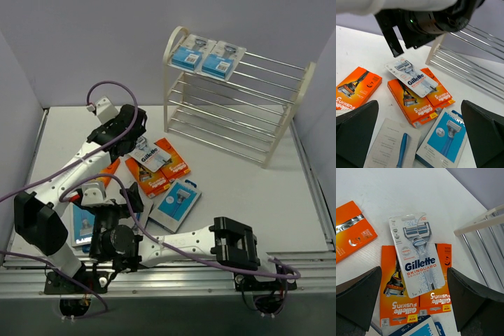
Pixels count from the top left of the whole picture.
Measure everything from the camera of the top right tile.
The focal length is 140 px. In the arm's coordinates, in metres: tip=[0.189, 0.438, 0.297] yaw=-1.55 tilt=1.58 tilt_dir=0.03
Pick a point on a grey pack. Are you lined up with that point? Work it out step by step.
Grey pack: pixel (394, 147)
Where the gripper would land if it went straight down: (394, 157)
Error right in the image: about -0.004 m
Error up in the image: about 0.024 m
Image right, in the arm's axes = (cos(yaw), sin(yaw)) = (cos(-1.55), sin(-1.55)) = (0.021, -1.000)
Image up, in the arm's axes = (-sin(yaw), cos(yaw)) = (1.000, 0.021)
Move = error right * image right + error up * image up = -0.004 * (0.021, -1.000) + 0.024 * (1.000, 0.021) = (0.024, 0.005) m
New position = tip + move = (0.189, 0.438) + (0.024, 0.005) = (0.213, 0.443) m
Distance to move = sqrt(0.024^2 + 0.005^2) = 0.025 m
Lined up (within 0.02 m)? 0.025 >= 0.02, so no
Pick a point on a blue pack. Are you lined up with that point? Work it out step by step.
Blue pack: pixel (447, 134)
Where the gripper would land if it went straight down: (394, 157)
Error right in the image: about 0.150 m
Error up in the image: about 0.074 m
Image right, in the arm's axes = (cos(yaw), sin(yaw)) = (cos(-1.55), sin(-1.55)) = (0.021, -1.000)
Image up, in the arm's axes = (-sin(yaw), cos(yaw)) = (1.000, 0.021)
Move = error right * image right + error up * image up = 0.150 * (0.021, -1.000) + 0.074 * (1.000, 0.021) = (0.077, -0.148) m
New position = tip + move = (0.189, 0.438) + (0.077, -0.148) = (0.266, 0.290) m
Distance to move = sqrt(0.077^2 + (-0.148)^2) = 0.167 m
Lined up (within 0.02 m)? 0.167 >= 0.02, so no
